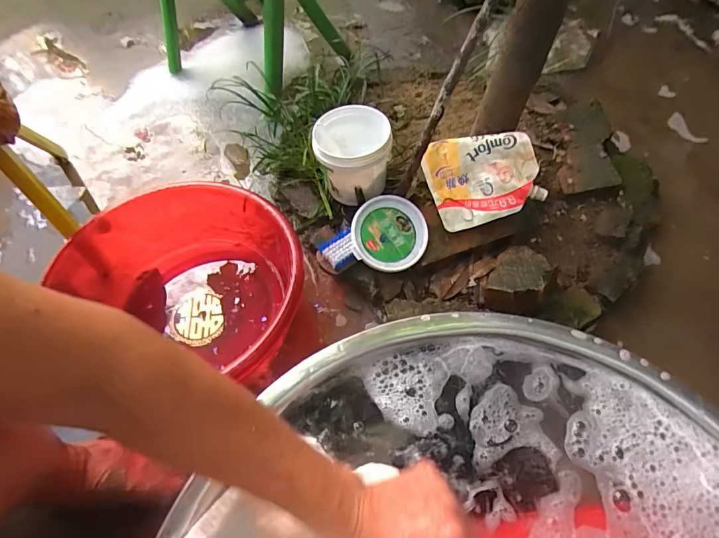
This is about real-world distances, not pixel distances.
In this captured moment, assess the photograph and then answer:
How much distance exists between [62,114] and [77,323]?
908 millimetres

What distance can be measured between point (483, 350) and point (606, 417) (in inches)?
5.59

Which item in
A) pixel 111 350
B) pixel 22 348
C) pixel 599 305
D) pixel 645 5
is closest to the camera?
pixel 22 348

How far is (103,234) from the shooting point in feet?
2.362

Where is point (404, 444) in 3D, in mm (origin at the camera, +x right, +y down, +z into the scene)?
(46, 181, 414)

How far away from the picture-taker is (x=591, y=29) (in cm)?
111.1

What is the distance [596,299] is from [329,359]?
44.8 cm

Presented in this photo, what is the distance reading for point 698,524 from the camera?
14.96 inches

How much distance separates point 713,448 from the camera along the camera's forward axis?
0.412m

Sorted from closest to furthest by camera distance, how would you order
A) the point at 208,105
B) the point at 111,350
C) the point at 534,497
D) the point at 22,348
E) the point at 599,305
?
1. the point at 22,348
2. the point at 111,350
3. the point at 534,497
4. the point at 599,305
5. the point at 208,105

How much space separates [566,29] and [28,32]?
1.367 metres

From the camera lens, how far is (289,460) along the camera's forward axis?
0.285 m

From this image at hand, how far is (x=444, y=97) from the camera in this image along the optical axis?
55.5cm

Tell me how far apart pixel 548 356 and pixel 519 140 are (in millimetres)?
360

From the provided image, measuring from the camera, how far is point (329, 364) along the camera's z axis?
17.69 inches

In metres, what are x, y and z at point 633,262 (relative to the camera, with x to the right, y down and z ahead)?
(0.461, -0.012, 0.678)

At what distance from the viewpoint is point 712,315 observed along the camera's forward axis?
0.670 metres

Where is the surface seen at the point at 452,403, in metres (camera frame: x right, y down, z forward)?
(0.101, 0.147, 0.437)

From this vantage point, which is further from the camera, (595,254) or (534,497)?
(595,254)

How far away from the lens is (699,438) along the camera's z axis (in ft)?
1.370

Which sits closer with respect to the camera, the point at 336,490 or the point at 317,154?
the point at 336,490

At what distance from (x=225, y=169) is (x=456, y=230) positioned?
0.490 m

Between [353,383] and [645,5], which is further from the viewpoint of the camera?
[645,5]
